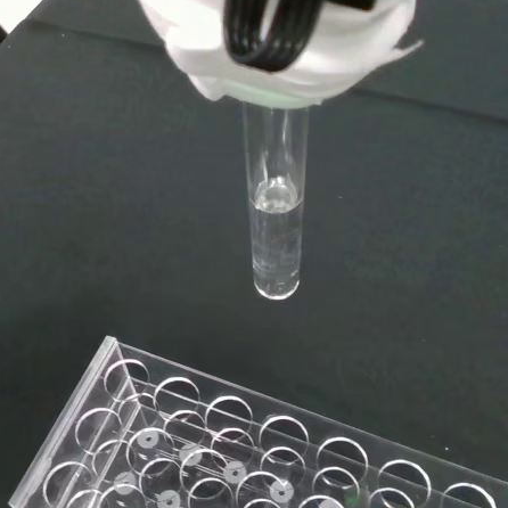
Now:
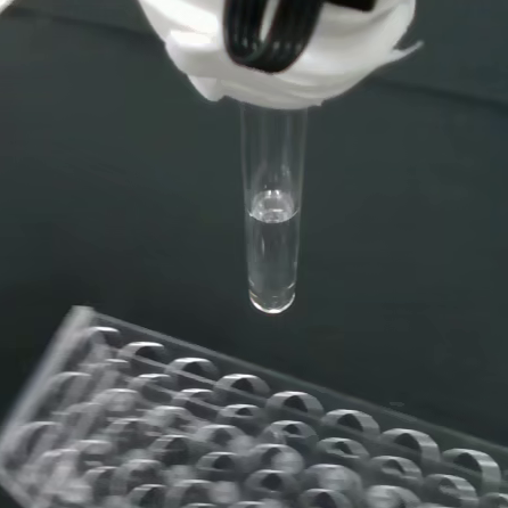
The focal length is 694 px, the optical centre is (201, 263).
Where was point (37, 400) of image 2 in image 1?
[65, 438]
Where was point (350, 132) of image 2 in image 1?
[388, 154]
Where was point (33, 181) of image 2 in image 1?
[55, 199]
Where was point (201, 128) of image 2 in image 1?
[231, 146]
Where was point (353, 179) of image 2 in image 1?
[393, 203]
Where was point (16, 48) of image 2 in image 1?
[37, 60]
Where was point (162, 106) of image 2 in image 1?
[190, 123]
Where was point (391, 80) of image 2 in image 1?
[430, 100]
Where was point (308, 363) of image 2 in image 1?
[351, 401]
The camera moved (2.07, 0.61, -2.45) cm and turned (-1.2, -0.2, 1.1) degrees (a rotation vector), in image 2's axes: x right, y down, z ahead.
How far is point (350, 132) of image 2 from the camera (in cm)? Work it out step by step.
In image 1: (388, 154)
Lens distortion: small
Without the rotation = (388, 154) rotated by (1.2, 0.2, -1.1) degrees = (389, 135)
Parallax in x = 389 - 350 = 39 px
Pixels from centre = 389 - 201 = 188 px
Depth = (focal length * move right - pixels from centre * move ahead) / parallax = (694 * 2.07 - 188 * (-2.45)) / 39 = (1436.58 - (-460.6)) / 39 = 1897.18 / 39 = 48.6 cm
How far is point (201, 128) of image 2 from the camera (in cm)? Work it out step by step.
In image 1: (231, 146)
Lens distortion: small
Without the rotation = (231, 146) rotated by (1.2, 0.2, -1.1) degrees = (231, 130)
Parallax in x = 231 - 201 = 30 px
Pixels from centre = 231 - 201 = 30 px
Depth = (focal length * move right - pixels from centre * move ahead) / parallax = (694 * 2.07 - 30 * (-2.45)) / 30 = (1436.58 - (-73.5)) / 30 = 1510.08 / 30 = 50.3 cm
